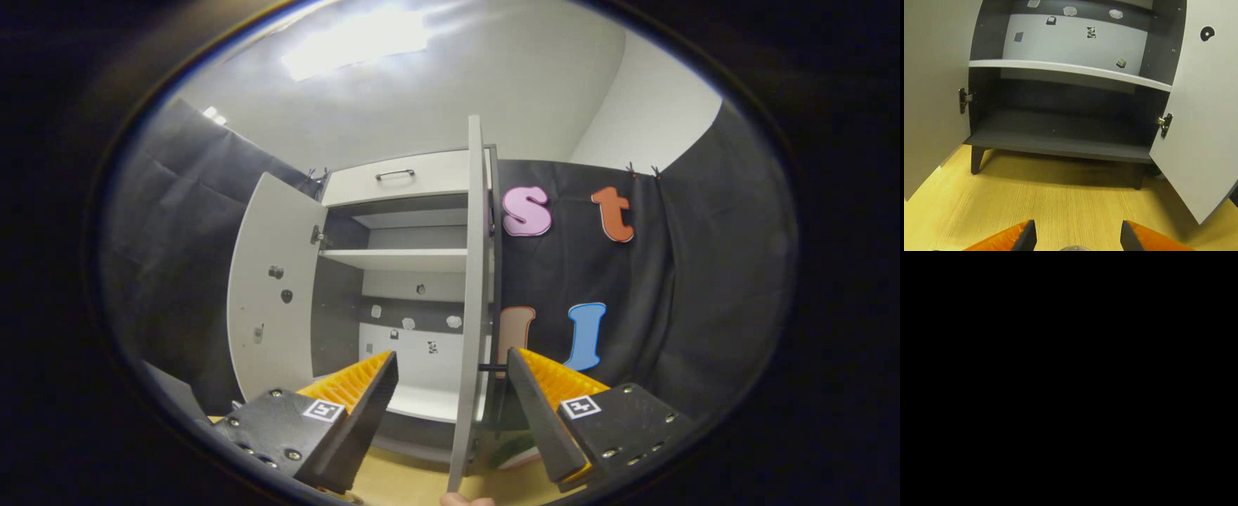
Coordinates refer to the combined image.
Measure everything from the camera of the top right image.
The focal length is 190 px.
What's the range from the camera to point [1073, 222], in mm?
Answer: 326 mm
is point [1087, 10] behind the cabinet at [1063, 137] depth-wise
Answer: Yes
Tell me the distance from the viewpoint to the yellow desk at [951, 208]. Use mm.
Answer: 303 mm
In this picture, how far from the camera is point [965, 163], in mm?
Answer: 450 mm
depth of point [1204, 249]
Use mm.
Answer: 249 mm
